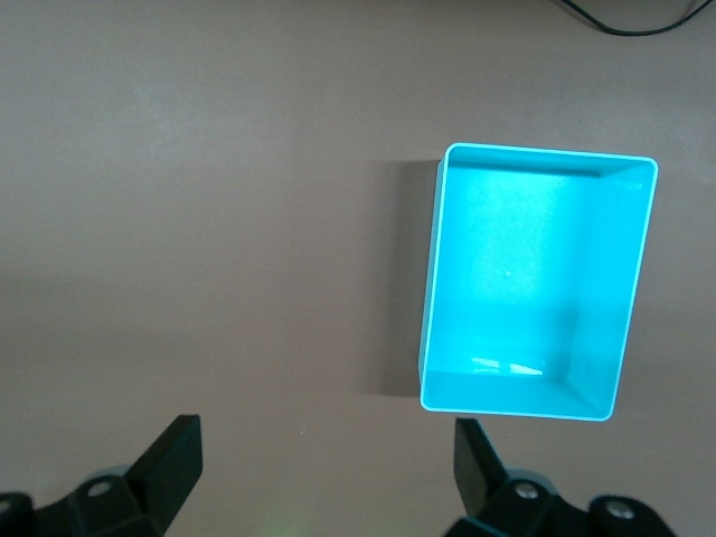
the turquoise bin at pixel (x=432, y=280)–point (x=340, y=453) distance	31.6 centimetres
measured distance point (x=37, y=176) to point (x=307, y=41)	41.1 centimetres
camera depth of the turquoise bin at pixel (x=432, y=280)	54.5 centimetres
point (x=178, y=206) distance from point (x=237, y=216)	8.3 centimetres
